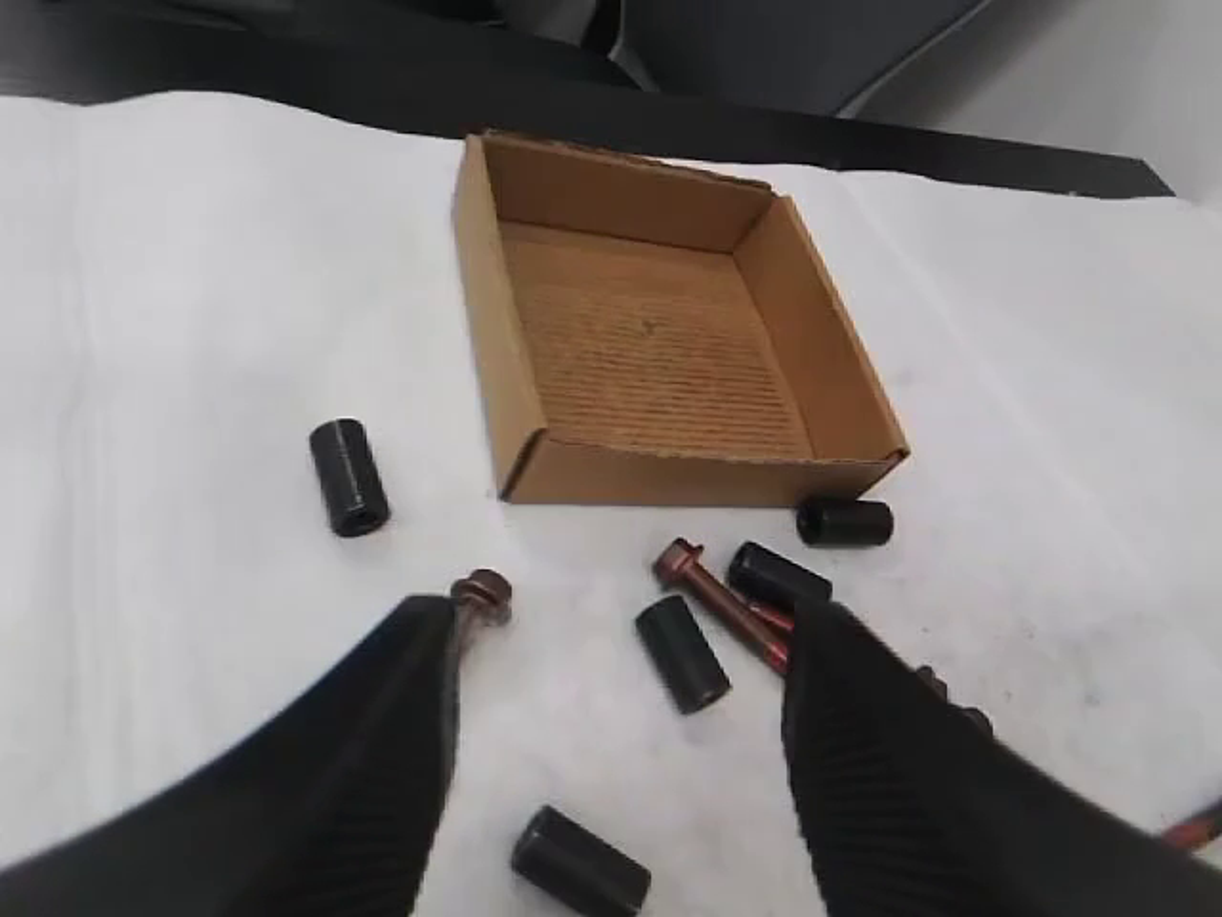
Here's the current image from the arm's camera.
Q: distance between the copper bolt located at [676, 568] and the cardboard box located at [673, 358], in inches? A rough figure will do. Around 4 inches.
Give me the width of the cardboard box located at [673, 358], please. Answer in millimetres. Around 158 millimetres, I'd say.
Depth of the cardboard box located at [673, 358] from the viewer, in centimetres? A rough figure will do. Maybe 40 centimetres.
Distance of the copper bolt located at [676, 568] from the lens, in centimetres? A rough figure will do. Roughly 32 centimetres from the viewpoint.
